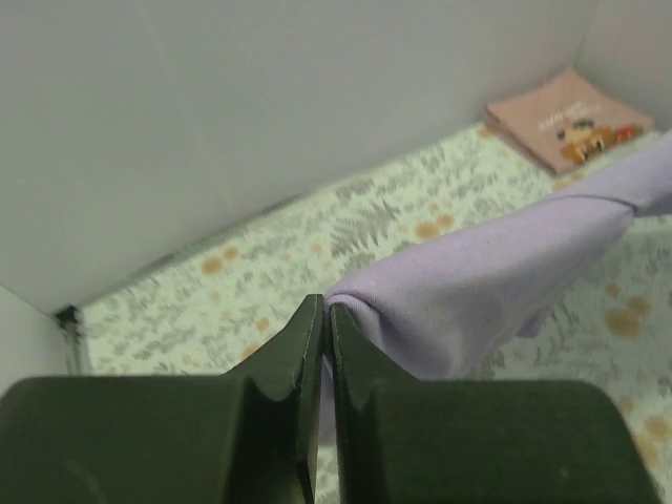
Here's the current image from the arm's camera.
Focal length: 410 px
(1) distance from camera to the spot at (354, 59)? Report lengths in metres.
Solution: 0.665
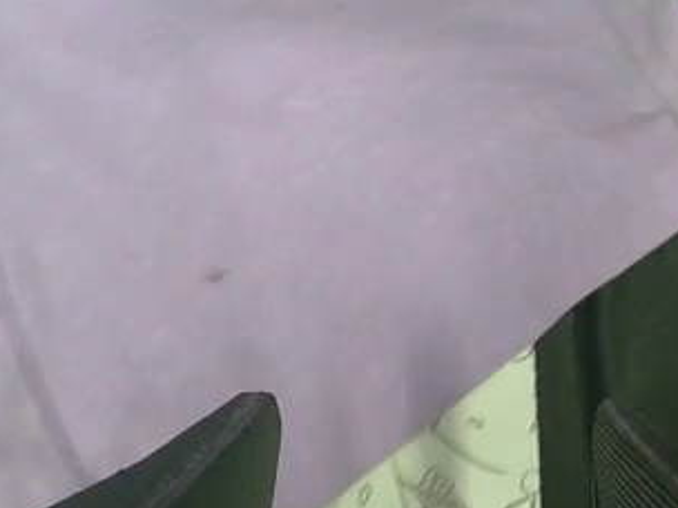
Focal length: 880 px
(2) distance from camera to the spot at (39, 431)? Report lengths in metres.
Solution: 0.210
